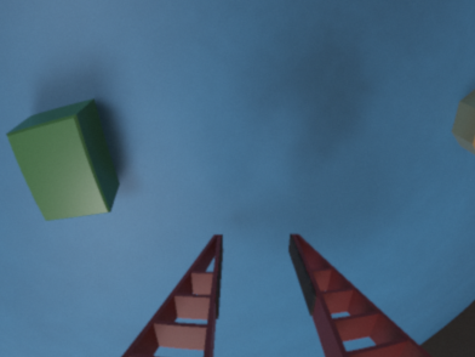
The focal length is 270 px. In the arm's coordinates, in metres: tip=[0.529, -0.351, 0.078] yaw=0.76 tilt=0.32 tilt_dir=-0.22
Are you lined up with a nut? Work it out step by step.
Nut: at (474, 119)
Going straight down, the gripper lands at: (244, 207)
Gap right in the picture ≈ 0.146 m
Gap up in the picture ≈ 0.052 m
Picture right, in the arm's axes = (cos(yaw), sin(yaw)) = (cos(0.76), sin(0.76)) = (0.725, 0.689)
Picture up, in the arm's axes = (-sin(yaw), cos(yaw)) = (-0.689, 0.725)
Move = gap right × picture right + gap up × picture up = 0.146 × (0.725, 0.689) + 0.052 × (-0.689, 0.725) = (0.070, 0.138) m
Goal = tip + move = (0.529, -0.351) + (0.070, 0.138) = (0.599, -0.213) m
Distance to move = √(0.070² + 0.138²) = 0.155 m
Lined up (within 0.02 m)? 0.155 ≥ 0.02, so no
